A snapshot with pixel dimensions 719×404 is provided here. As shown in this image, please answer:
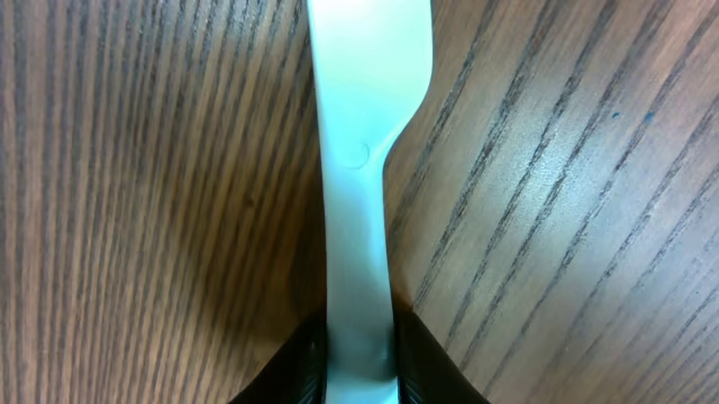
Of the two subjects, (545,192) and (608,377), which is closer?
(545,192)

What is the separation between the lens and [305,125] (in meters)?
0.08

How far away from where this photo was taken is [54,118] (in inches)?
2.98

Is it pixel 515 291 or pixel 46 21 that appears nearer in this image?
pixel 46 21

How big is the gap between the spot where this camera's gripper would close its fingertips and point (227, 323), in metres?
0.03

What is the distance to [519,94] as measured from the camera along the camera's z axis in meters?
0.07

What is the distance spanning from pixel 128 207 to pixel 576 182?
0.10 meters

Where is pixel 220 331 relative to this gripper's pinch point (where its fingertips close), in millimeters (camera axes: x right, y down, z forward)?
(-36, 0, 1)

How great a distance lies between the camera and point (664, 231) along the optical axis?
0.09 meters

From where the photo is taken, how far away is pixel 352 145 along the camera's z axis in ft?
0.25

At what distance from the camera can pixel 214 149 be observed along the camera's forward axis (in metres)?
0.08

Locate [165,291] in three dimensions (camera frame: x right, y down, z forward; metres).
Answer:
(-0.048, 0.023, 0.091)

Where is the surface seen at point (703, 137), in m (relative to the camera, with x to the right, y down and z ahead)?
(0.074, -0.013, 0.077)

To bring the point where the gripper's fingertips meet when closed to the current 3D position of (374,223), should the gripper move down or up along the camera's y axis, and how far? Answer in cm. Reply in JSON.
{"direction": "up", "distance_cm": 3.0}

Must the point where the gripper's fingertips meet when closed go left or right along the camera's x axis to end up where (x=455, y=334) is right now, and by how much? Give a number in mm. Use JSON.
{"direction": "right", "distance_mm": 27}

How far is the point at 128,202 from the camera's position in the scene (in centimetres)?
8.3

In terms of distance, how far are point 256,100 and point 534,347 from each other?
9.4 cm

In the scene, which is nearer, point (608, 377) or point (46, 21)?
point (46, 21)

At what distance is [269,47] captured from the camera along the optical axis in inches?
2.81

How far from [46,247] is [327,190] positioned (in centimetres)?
7.0

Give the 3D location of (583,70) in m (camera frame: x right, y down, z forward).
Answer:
(0.045, -0.026, 0.072)

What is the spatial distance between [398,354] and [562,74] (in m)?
0.07

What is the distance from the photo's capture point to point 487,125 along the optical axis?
7.6 cm

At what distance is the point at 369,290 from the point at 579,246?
51 mm

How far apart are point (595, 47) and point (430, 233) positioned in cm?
5.0
